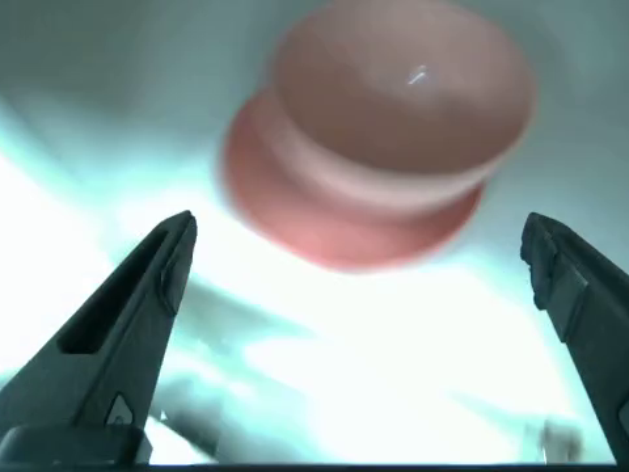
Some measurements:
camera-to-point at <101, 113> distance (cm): 29.7
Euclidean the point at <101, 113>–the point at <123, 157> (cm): 4.4
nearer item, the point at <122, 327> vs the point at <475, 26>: point at <122, 327>
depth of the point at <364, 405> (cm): 21.3
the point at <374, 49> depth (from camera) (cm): 24.2
